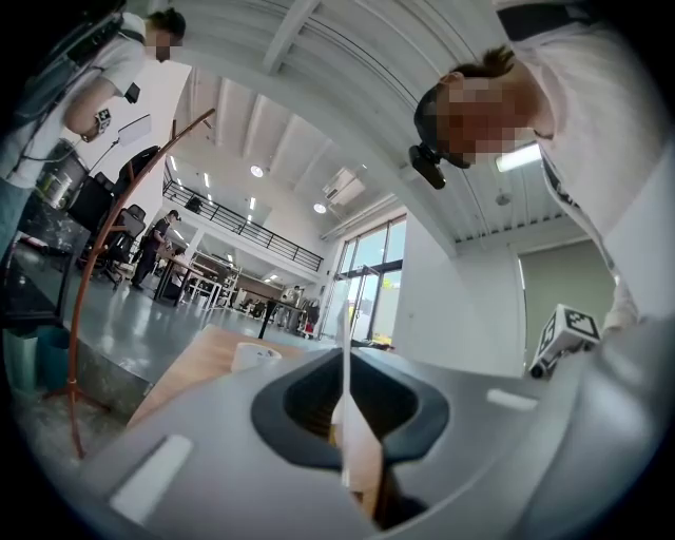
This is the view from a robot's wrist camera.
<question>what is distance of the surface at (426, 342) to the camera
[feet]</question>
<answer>Around 8.5 feet</answer>
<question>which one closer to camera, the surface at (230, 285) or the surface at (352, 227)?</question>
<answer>The surface at (230, 285)</answer>
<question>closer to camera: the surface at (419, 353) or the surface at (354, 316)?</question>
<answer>The surface at (419, 353)</answer>
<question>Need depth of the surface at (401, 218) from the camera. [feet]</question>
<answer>Around 15.3 feet</answer>
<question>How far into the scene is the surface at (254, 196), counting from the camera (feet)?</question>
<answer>Around 16.4 feet</answer>
